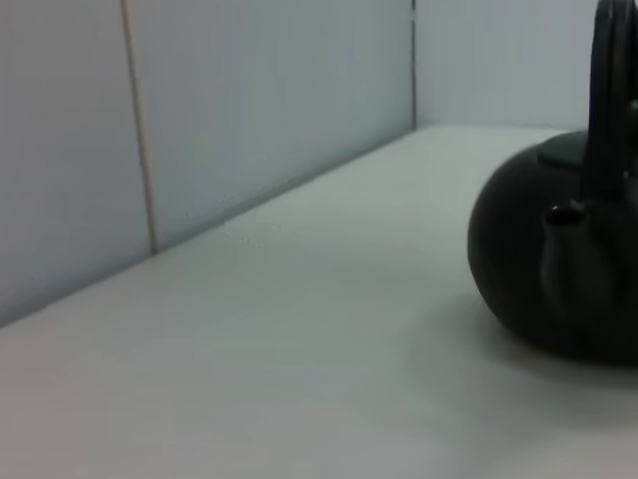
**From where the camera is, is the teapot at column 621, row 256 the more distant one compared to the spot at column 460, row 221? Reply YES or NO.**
NO

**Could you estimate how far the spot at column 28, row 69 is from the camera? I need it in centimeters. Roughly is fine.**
Approx. 46 cm

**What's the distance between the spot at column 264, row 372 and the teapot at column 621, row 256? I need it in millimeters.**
Approx. 163 mm

